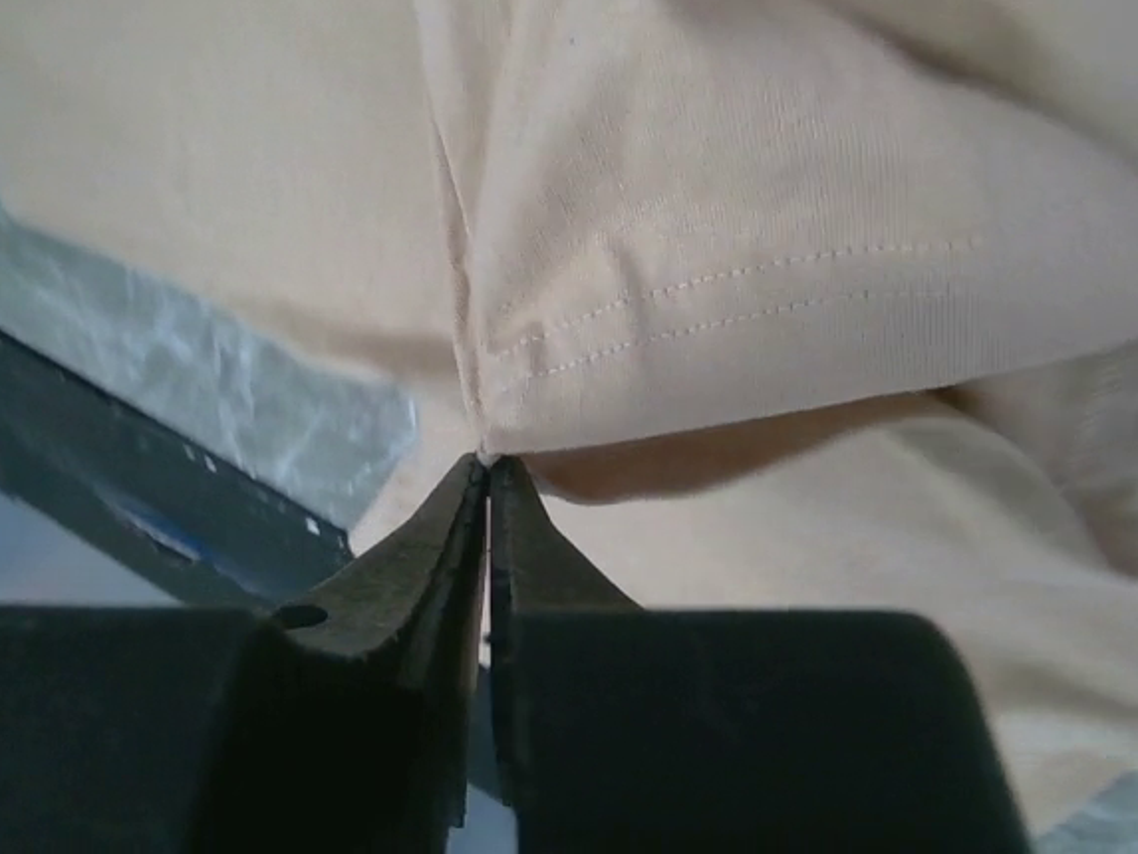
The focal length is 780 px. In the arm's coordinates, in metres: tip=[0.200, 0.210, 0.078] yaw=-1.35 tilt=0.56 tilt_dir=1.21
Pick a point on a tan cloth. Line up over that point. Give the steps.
Tan cloth: pixel (725, 193)
Where the gripper would land: (616, 323)
Offset right in the picture ~ 0.029 m
Offset up in the picture ~ 0.047 m
Picture right, in the arm's axes = (cos(yaw), sin(yaw)) = (cos(-1.35), sin(-1.35)) = (0.219, -0.976)
Picture up, in the arm's axes = (-sin(yaw), cos(yaw)) = (0.976, 0.219)
Move = offset right * picture right + offset up * picture up = 0.029 * (0.219, -0.976) + 0.047 * (0.976, 0.219) = (0.052, -0.018) m
New position = tip + move = (0.200, 0.210) + (0.052, -0.018) = (0.252, 0.192) m
Length of the move = sqrt(0.052**2 + (-0.018)**2) = 0.055 m
Lined up to begin with (within 0.02 m)? 0.055 >= 0.02, so no
